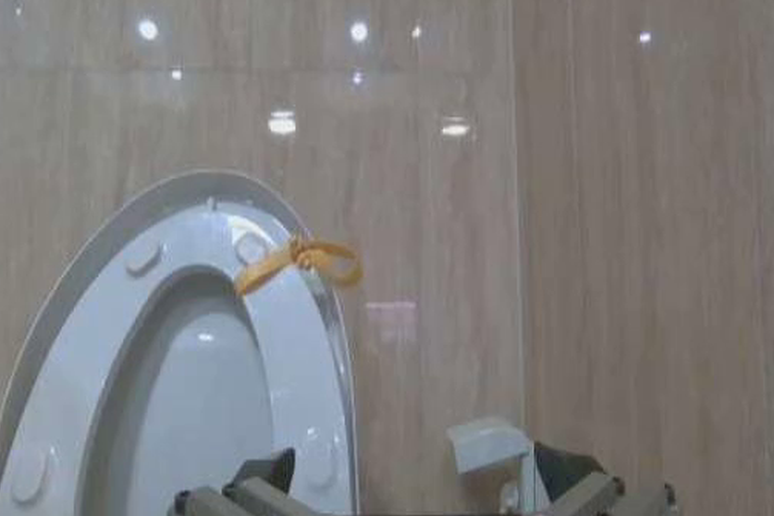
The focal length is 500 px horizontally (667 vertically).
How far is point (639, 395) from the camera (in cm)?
53.4
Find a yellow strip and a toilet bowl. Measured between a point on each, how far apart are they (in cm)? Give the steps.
Yellow strip: at (310, 254), depth ~ 60.0 cm
Toilet bowl: at (156, 378), depth ~ 60.5 cm
Gap across the image ~ 22.1 cm
Depth gap = 60.5 - 60.0 = 0.5 cm
Distance = sqrt(gap across the image**2 + depth gap**2) = sqrt(22.1**2 + 0.5**2) = 22.1 cm
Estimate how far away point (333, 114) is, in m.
0.943
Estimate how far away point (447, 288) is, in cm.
93.5
